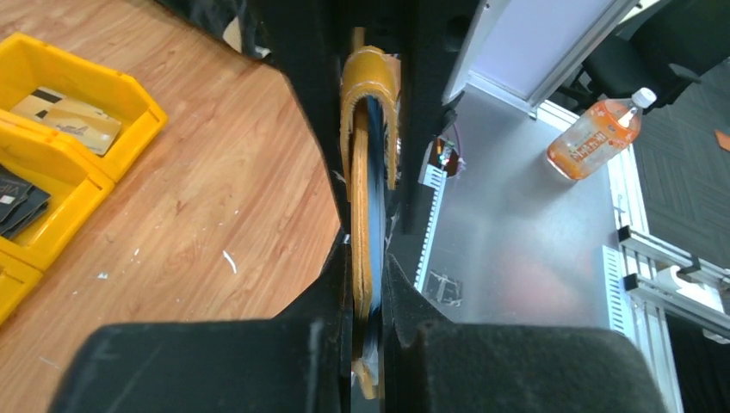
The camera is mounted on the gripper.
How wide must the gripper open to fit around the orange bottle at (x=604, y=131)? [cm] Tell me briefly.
I'd estimate 9.4 centimeters.
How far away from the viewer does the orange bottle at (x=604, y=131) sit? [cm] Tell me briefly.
Around 66.1 centimeters.
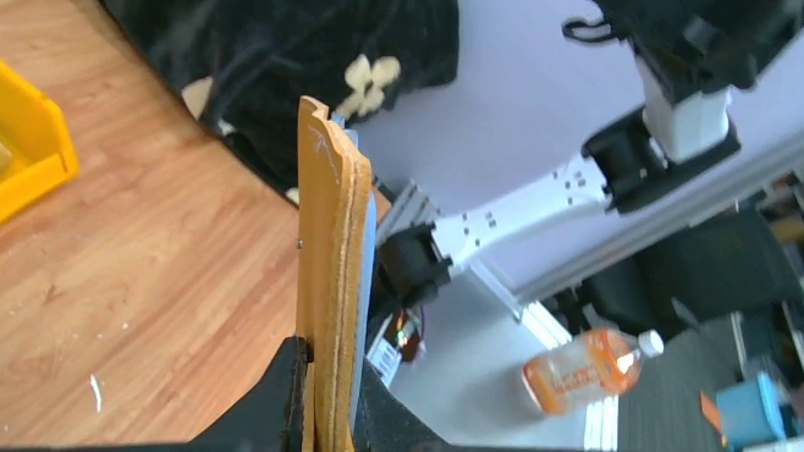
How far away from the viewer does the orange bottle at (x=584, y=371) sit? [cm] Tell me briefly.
Around 77.1 centimeters.
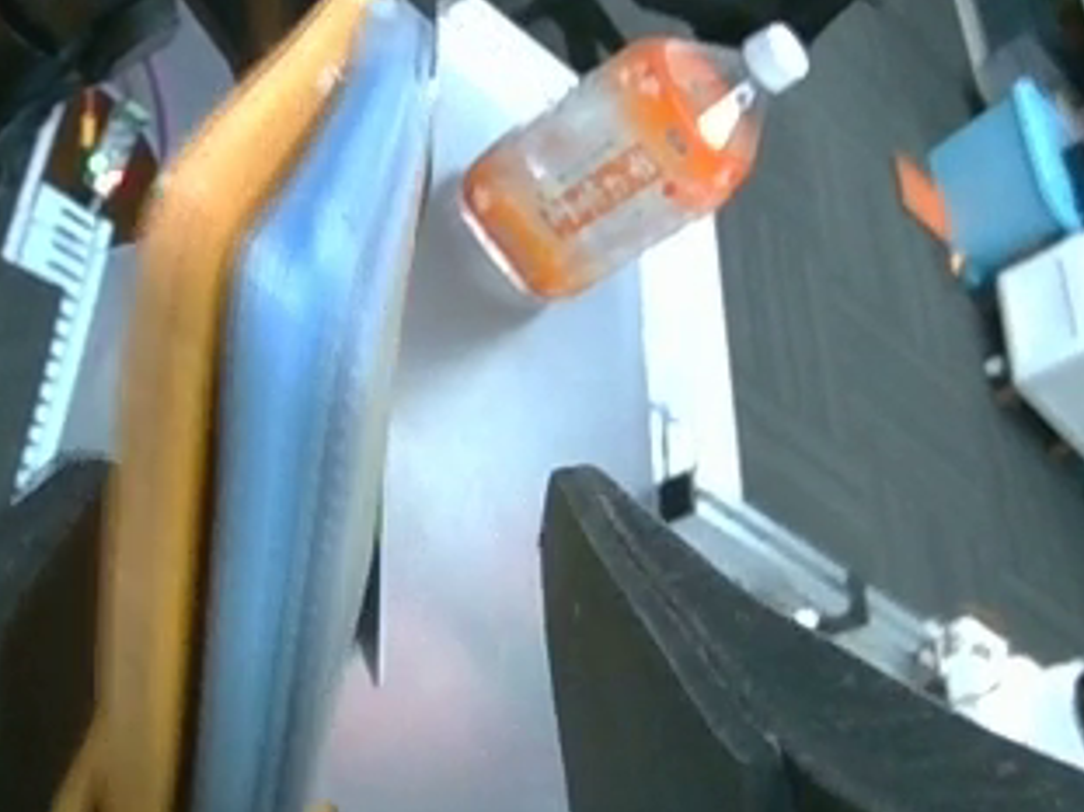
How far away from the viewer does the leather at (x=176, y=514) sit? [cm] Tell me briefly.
Around 9.4 centimeters.
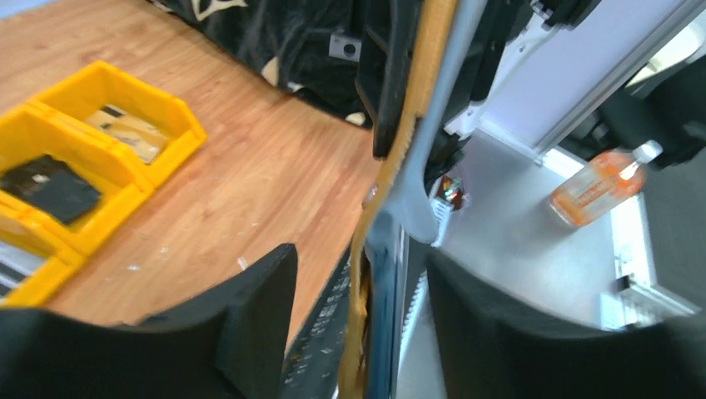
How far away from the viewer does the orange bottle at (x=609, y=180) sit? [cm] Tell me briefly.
Around 66.7 centimeters.
